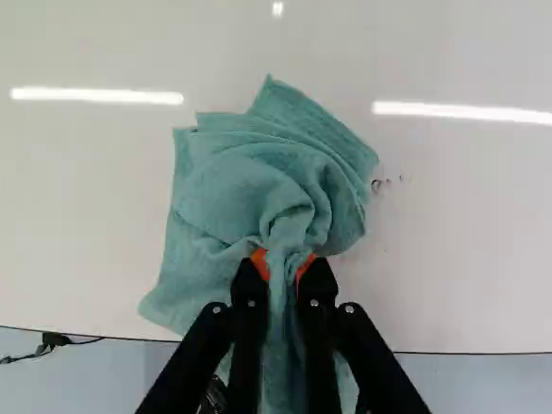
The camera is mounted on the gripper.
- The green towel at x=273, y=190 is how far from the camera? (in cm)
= 14.0
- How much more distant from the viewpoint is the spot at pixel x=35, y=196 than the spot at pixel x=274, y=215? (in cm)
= 8.2
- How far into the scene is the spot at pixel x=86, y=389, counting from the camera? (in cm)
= 103.2
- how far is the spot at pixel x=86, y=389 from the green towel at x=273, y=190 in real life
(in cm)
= 154.4
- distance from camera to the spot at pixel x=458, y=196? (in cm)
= 19.6
